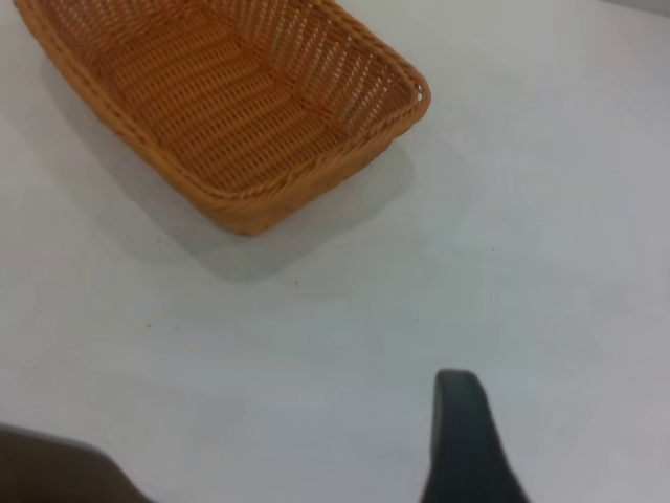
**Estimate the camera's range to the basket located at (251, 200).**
Roughly 16.0 in.

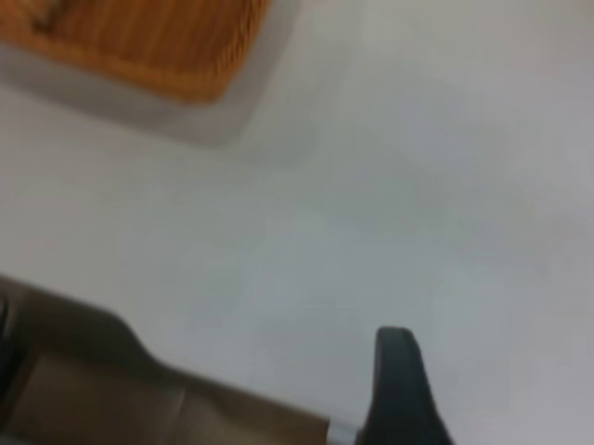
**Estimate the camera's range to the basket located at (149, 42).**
Roughly 19.6 in.

